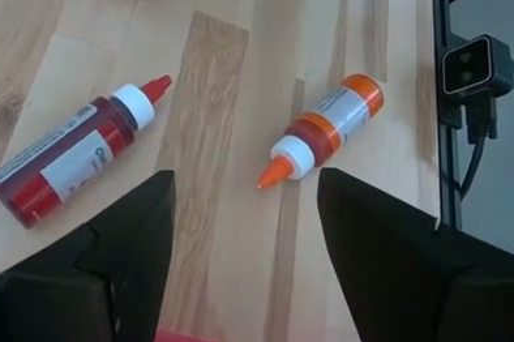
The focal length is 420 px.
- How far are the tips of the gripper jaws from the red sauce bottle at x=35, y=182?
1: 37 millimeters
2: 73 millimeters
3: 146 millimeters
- 3
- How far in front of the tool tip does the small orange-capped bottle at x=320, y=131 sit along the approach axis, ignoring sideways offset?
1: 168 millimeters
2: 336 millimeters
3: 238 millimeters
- 1
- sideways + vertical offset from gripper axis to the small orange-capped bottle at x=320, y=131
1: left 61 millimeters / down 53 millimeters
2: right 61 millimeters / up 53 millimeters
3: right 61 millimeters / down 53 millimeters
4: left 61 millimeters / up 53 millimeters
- 3
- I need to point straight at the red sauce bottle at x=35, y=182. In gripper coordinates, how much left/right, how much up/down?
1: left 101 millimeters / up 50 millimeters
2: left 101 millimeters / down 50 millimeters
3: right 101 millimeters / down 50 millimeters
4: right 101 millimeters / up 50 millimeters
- 2
